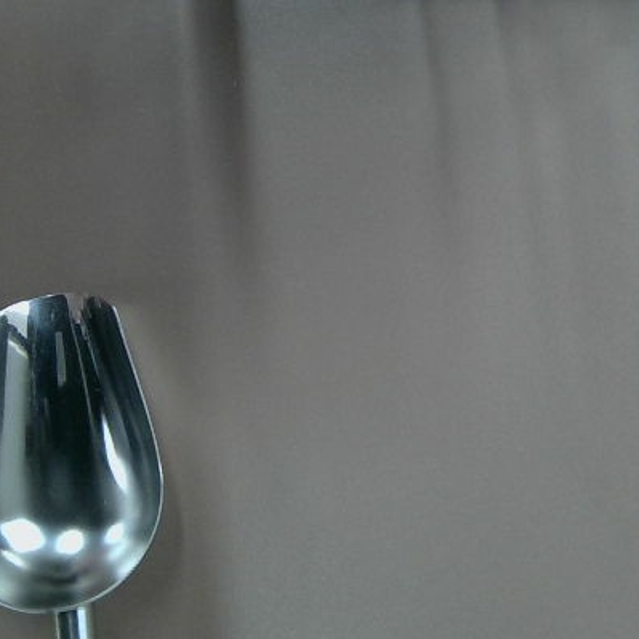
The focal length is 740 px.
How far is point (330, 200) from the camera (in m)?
0.390
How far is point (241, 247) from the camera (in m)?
0.387
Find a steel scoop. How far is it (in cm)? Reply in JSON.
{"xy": [56, 473], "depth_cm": 34.5}
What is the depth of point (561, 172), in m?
0.397
